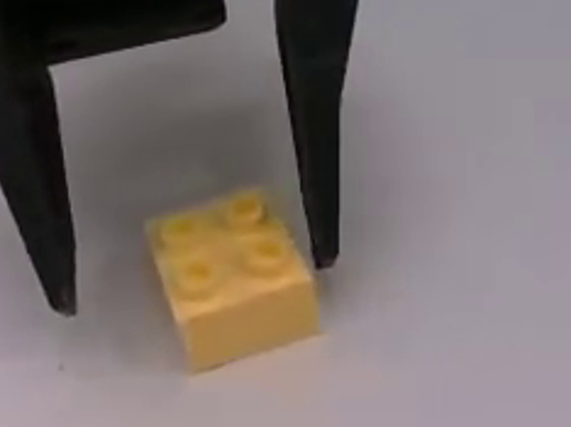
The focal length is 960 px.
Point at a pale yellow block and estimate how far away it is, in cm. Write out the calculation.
Pixel: (233, 269)
Edge pixels: (213, 204), (260, 351)
Span in pixels = sqrt((260 - 213)^2 + (351 - 204)^2) = 154 px
Actual span: about 3.8 cm
Depth = focal length * actual span / span in pixels = 960 * 3.8 / 154 = 23.7 cm
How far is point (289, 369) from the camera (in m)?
0.22
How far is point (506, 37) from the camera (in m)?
0.28
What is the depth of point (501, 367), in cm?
20.9
